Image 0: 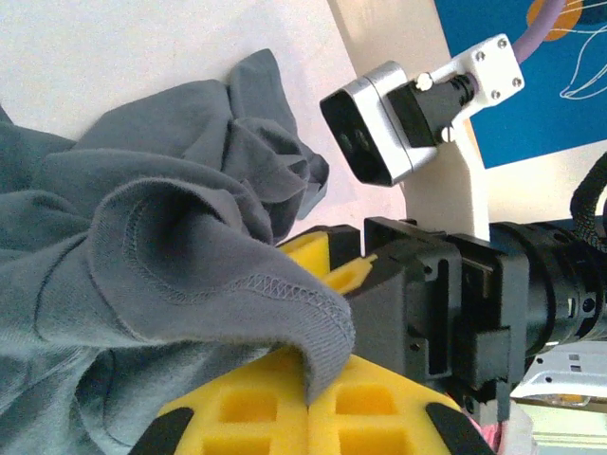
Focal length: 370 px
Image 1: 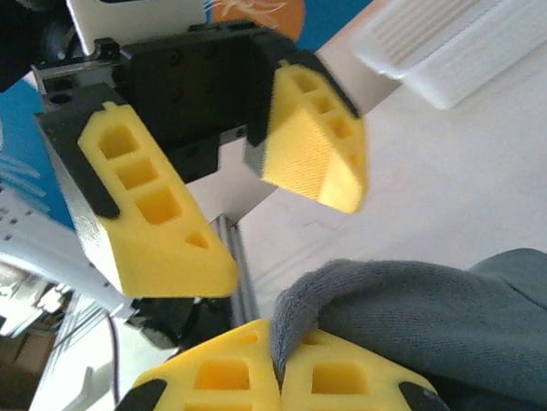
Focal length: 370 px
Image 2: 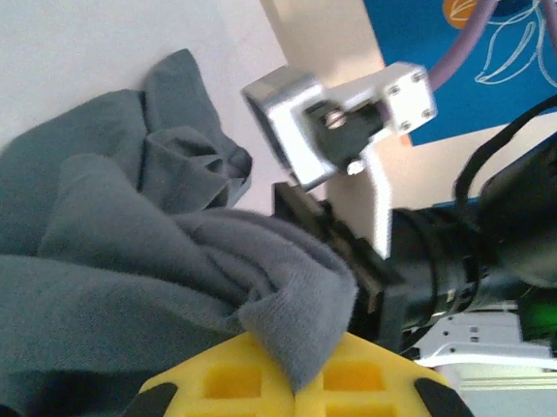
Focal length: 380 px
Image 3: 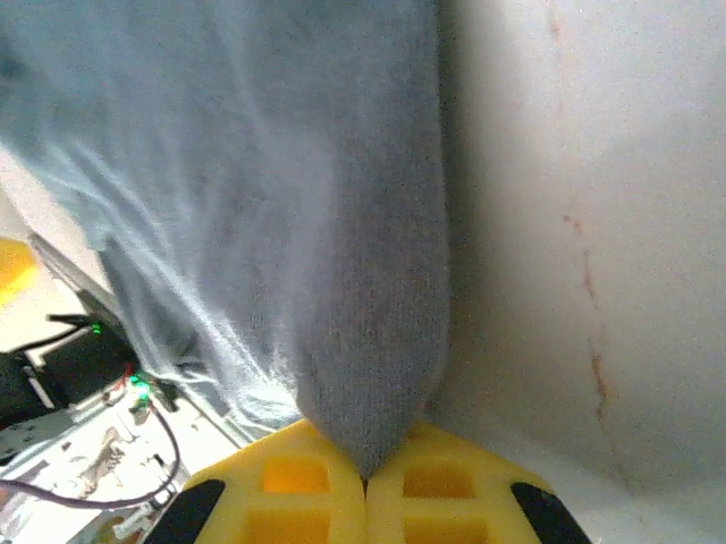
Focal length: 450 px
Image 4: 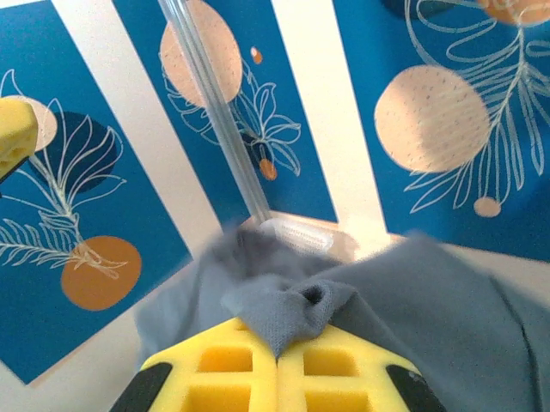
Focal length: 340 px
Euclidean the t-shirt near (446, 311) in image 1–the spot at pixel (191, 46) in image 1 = 0.128 m
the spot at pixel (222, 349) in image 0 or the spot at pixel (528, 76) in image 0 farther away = the spot at pixel (528, 76) in image 0
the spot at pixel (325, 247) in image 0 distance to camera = 0.173 m
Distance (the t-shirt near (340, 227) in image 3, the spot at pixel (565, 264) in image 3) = 0.035 m
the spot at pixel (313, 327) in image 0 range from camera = 0.068 m
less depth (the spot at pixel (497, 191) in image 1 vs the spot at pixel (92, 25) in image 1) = the spot at pixel (92, 25) in image 1
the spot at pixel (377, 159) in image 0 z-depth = 0.145 m
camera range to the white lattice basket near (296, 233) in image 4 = 0.877 m
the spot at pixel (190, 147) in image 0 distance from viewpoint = 0.264 m
